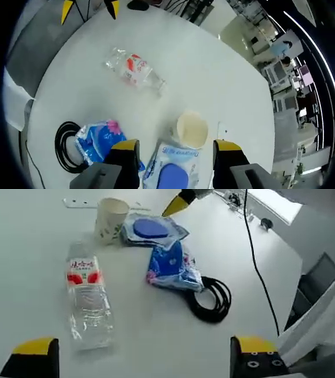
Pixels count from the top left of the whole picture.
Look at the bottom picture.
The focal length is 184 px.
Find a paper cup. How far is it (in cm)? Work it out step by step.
Position in the image: (110, 218)
Opposite edges: (97, 215), (120, 225)
Span in pixels = √((120 − 97)² + (225 − 215)²) = 25 px
True span ≈ 5.1 cm
Depth = focal length × true span / span in pixels = 184 × 5.1 / 25 = 37.5 cm
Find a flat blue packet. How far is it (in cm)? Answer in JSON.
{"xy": [153, 229], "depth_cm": 48.7}
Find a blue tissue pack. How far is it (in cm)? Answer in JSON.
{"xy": [171, 268], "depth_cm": 37.7}
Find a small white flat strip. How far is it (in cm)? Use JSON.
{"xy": [79, 203], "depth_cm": 48.1}
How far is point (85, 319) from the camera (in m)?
0.196
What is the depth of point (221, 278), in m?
0.450
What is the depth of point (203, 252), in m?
0.526
